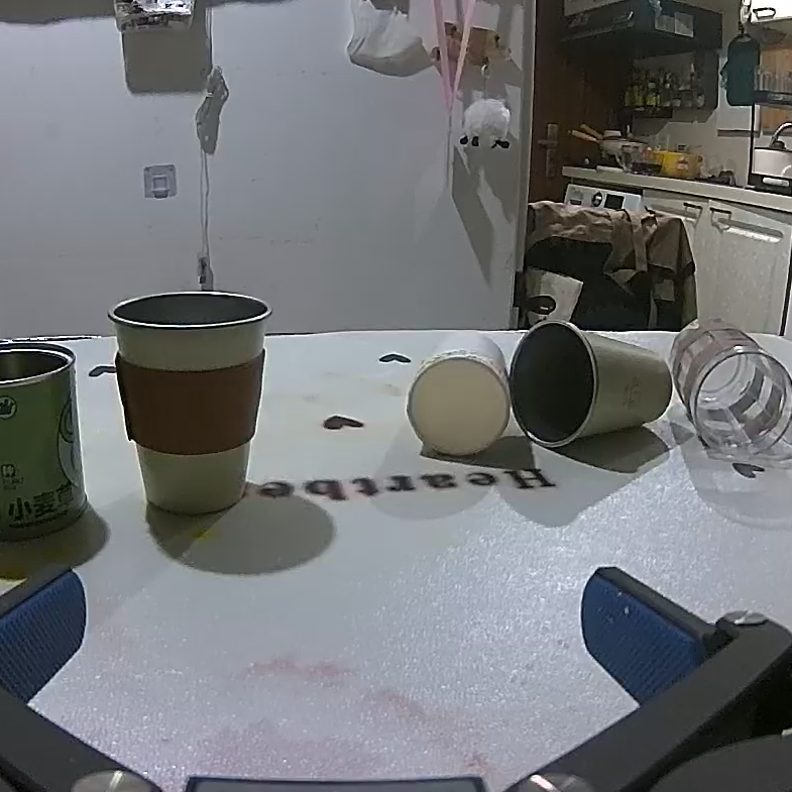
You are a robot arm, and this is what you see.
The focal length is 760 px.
If the white paper cup located at (186, 350) is going to bump into the green can located at (7, 396) by moving sideways, it has to move which way in the picture, left or right? Answer: left
The arm sets a ruler down so it separates the white paper cup located at (186, 350) from the green can located at (7, 396). Which side of the ruler is the green can located at (7, 396) on in the image, right or left? Answer: left
